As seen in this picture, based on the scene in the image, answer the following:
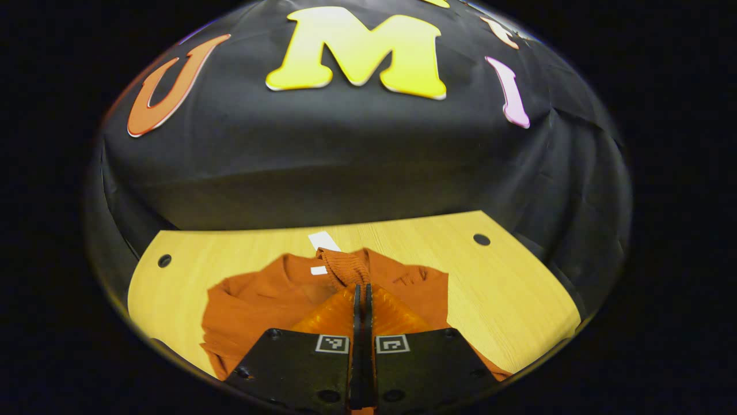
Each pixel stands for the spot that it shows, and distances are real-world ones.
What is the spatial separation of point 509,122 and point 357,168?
0.492 meters

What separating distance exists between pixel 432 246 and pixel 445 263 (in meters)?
0.060

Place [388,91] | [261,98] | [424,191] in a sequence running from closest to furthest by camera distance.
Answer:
1. [261,98]
2. [388,91]
3. [424,191]

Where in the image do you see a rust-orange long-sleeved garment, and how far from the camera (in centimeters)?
(258, 299), 22.7 centimeters

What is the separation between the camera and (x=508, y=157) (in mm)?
447

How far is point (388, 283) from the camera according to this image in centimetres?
29.0

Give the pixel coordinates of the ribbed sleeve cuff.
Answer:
(345, 266)

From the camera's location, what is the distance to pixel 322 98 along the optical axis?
255mm

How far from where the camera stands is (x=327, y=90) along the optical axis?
24.8cm

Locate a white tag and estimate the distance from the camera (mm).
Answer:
(322,240), 409 mm

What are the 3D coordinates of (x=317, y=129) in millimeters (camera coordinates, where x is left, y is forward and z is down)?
(87, 289, -164)

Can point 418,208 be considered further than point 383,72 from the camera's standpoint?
Yes

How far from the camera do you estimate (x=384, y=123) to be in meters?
0.311

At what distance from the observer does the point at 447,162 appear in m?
0.403

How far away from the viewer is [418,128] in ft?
1.096

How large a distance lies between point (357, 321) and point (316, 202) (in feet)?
1.103

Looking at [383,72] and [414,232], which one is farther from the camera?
[414,232]

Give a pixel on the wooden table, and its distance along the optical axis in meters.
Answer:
(506, 293), 0.269 meters

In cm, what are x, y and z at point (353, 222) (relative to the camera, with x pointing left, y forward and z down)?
(3.3, 45.8, 3.1)

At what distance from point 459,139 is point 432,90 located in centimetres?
14.8

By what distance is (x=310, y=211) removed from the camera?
404mm
